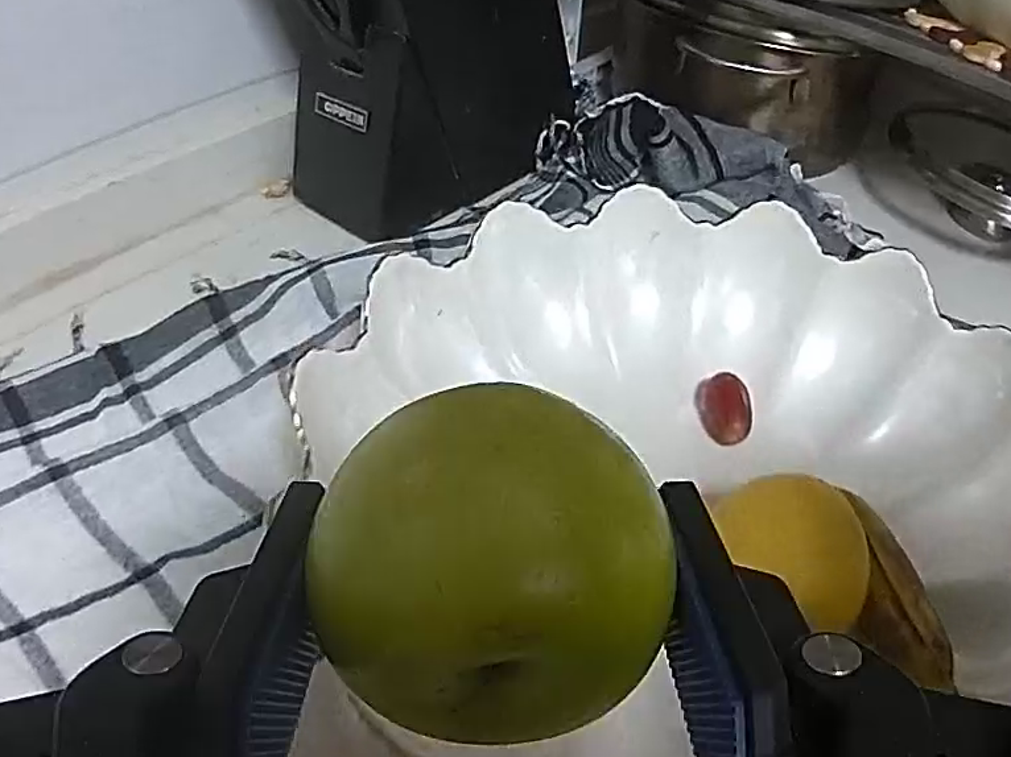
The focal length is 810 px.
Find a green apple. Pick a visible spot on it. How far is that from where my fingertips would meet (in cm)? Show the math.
Where the fingertips would meet: at (487, 506), depth ≈ 13.1 cm
Green apple: at (487, 561), depth ≈ 8.5 cm
Forward = object depth - fingertip depth = 8.5 - 13.1 = -4.6 cm
Right of the fingertips ≈ 0.0 cm
Down from the fingertips ≈ -0.6 cm
Total distance = √(forward² + right² + down²) = √((-4.6)² + 0.0² + (-0.6)²) = 4.6 cm
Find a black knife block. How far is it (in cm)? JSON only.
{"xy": [421, 60], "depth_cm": 38.5}
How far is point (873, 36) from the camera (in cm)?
41.5
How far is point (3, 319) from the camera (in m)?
0.376
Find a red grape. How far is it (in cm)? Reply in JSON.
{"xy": [725, 409], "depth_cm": 32.3}
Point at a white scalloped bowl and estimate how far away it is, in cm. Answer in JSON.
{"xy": [896, 350], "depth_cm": 32.0}
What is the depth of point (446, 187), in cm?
44.4
